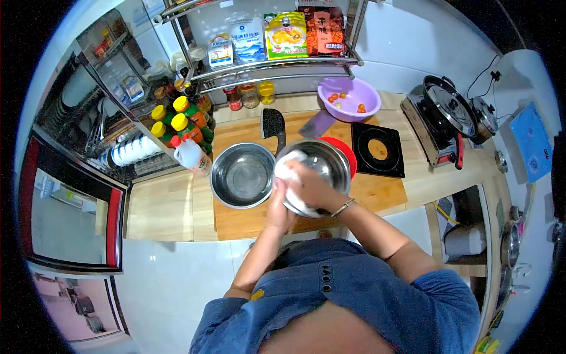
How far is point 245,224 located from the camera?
23.27 inches

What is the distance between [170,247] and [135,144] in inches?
49.96

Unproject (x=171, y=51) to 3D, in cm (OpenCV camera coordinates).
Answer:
(-42.5, -44.8, 41.7)

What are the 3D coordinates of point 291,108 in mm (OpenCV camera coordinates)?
(-1, -298, 737)

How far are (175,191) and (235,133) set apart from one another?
344 mm

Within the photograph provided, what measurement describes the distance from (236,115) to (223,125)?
76 mm

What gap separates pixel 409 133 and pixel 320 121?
1.511ft

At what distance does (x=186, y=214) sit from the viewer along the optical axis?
592mm

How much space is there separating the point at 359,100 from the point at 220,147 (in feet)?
2.118

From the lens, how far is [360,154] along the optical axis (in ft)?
2.096

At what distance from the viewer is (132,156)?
50.9 cm

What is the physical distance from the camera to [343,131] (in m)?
0.704

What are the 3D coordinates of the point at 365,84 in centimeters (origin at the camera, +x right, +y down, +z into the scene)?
(34.0, -42.8, 70.5)

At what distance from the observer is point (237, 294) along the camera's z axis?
0.971 ft

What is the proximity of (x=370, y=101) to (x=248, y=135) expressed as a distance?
0.569m

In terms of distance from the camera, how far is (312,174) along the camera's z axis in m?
0.344

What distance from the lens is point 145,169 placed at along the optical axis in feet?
2.114

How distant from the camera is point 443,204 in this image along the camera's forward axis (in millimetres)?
1255
